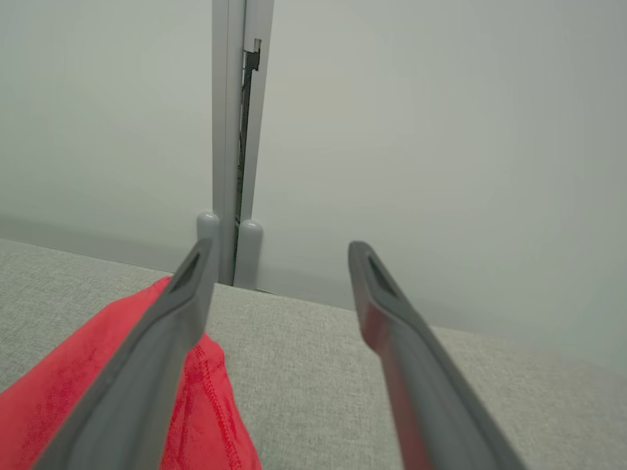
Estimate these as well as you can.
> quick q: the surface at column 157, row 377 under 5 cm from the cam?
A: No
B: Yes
A
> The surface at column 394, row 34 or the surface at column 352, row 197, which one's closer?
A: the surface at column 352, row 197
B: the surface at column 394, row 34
B
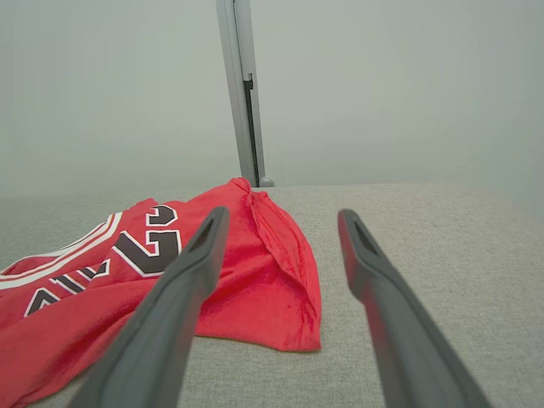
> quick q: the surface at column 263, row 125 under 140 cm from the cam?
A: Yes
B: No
A
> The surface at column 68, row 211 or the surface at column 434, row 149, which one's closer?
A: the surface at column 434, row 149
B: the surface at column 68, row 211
B
